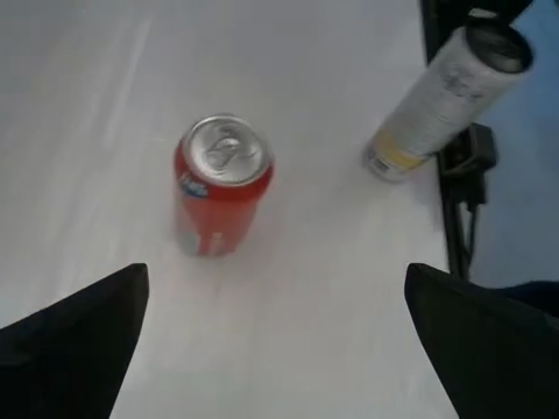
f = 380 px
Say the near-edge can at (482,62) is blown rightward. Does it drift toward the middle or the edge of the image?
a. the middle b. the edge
b
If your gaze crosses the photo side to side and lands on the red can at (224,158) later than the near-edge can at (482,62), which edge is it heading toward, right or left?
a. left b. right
a
